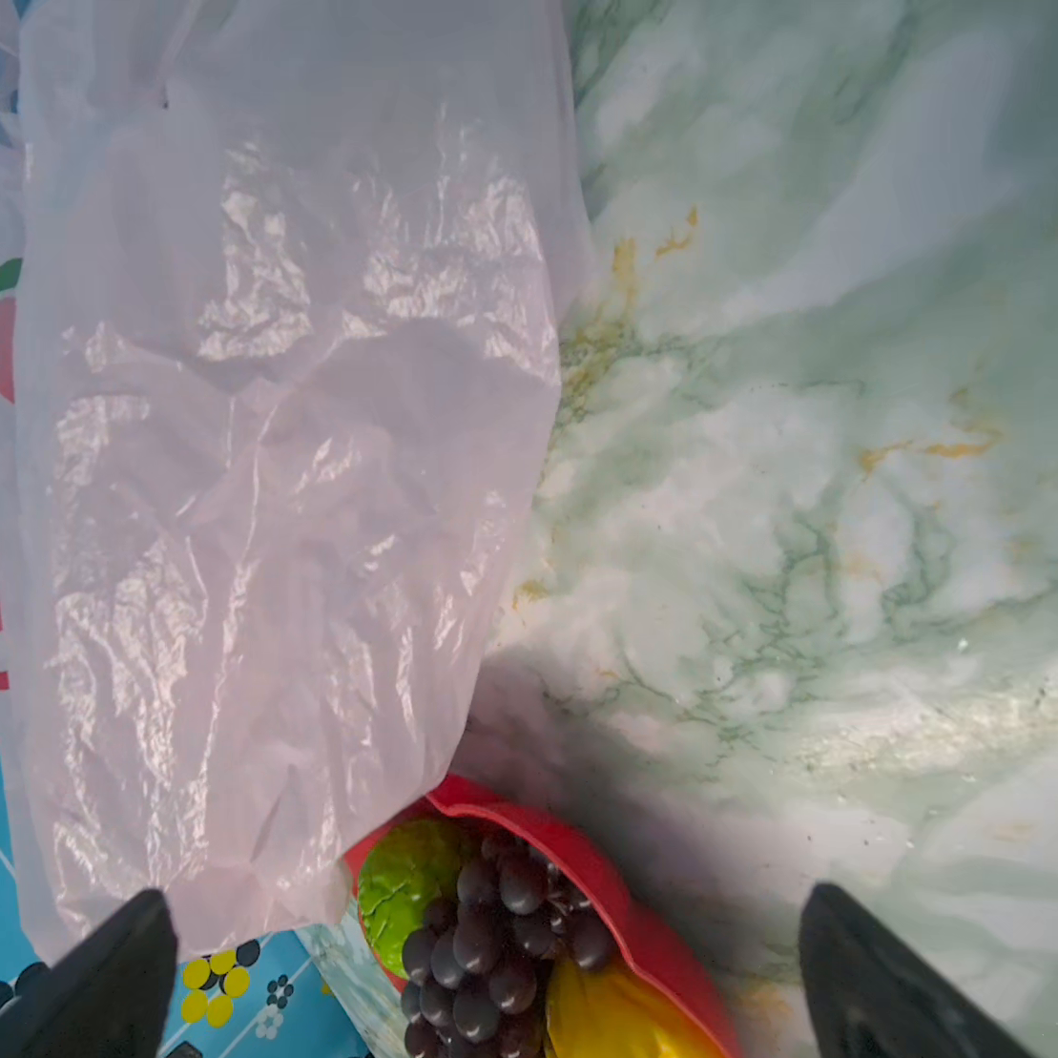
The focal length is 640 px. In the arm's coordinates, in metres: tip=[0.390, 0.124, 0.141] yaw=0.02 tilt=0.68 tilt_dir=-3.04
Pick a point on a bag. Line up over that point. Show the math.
Bag: pixel (302, 217)
Where the gripper would land: (760, 565)
Offset right in the picture ≈ -0.097 m
Offset up in the picture ≈ 0.083 m
Picture right, in the arm's axes = (cos(yaw), sin(yaw)) = (cos(0.02), sin(0.02)) = (1.000, 0.020)
Picture up, in the arm's axes = (-sin(yaw), cos(yaw)) = (-0.020, 1.000)
Move = offset right · picture right + offset up · picture up = -0.097 · (1.000, 0.020) + 0.083 · (-0.020, 1.000) = (-0.099, 0.081) m
New position = tip + move = (0.390, 0.124) + (-0.099, 0.081) = (0.291, 0.205) m
Length of the move = √((-0.099)² + 0.081²) = 0.128 m
Lined up already (within 0.02 m)? 0.128 ≥ 0.02, so no
